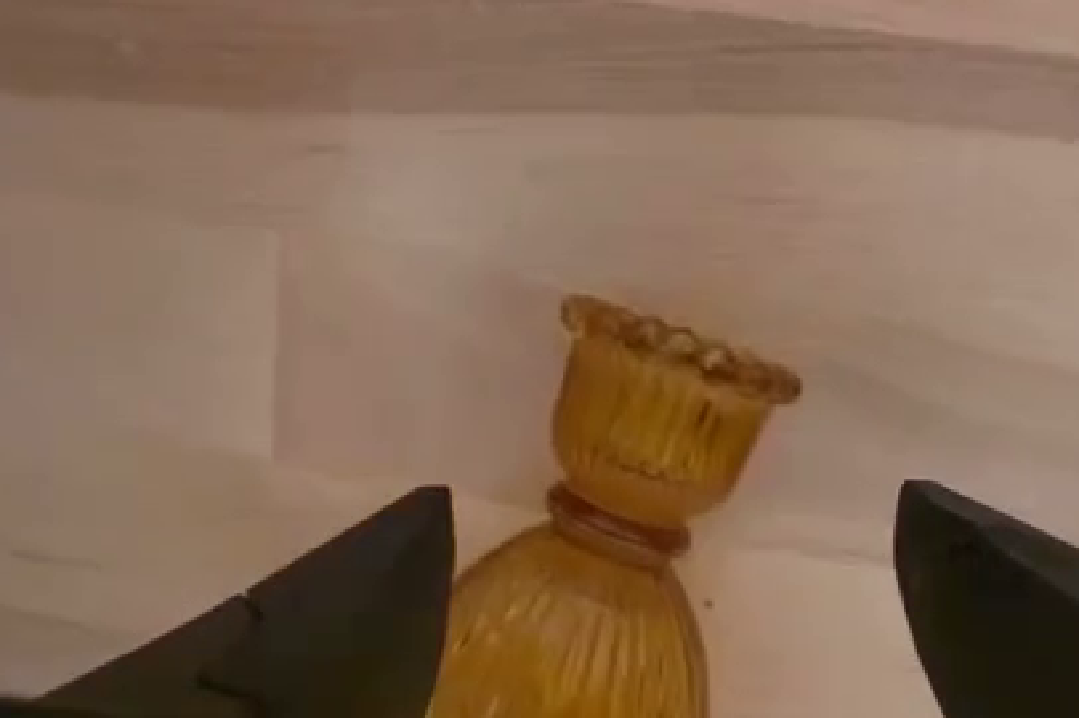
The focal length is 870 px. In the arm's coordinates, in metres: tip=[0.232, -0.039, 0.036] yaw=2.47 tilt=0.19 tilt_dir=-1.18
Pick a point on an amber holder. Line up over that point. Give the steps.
Amber holder: pixel (607, 583)
Spot straight below the gripper: (695, 447)
Error right in the picture ~ -0.013 m
Error up in the picture ~ -0.022 m
Picture right, in the arm's axes = (cos(yaw), sin(yaw)) = (cos(2.47), sin(2.47)) = (-0.783, 0.622)
Picture up, in the arm's axes = (-sin(yaw), cos(yaw)) = (-0.622, -0.783)
Move = error right * picture right + error up * picture up = -0.013 * (-0.783, 0.622) + (-0.022) * (-0.622, -0.783) = (0.024, 0.009) m
New position = tip + move = (0.232, -0.039) + (0.024, 0.009) = (0.256, -0.030) m
Distance to move = sqrt(0.024**2 + 0.009**2) = 0.026 m
Lined up before moving (within 0.02 m)? 0.026 >= 0.02, so no
